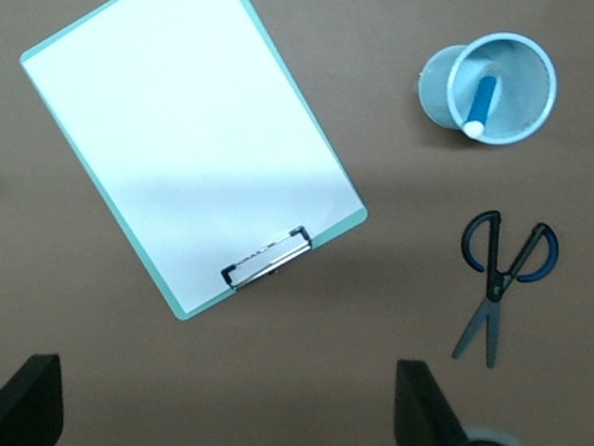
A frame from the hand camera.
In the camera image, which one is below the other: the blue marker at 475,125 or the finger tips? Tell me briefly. In the camera image, the finger tips are below the blue marker at 475,125.
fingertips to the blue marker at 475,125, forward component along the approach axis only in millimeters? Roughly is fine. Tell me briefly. Approx. 288 millimeters.
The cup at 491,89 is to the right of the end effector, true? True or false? true
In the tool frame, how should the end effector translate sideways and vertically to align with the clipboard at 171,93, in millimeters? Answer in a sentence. Shift 83 millimeters left and 84 millimeters up.
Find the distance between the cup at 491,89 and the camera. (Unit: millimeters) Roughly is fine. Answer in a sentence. The cup at 491,89 sits about 499 millimeters away.
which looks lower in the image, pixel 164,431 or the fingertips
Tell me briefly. Pixel 164,431 is lower in the image.
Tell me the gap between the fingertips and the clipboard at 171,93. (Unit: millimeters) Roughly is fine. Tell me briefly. Around 422 millimeters to the clipboard at 171,93.
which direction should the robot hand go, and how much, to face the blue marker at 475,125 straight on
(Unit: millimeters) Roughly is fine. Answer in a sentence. Go 174 millimeters right and 58 millimeters up.
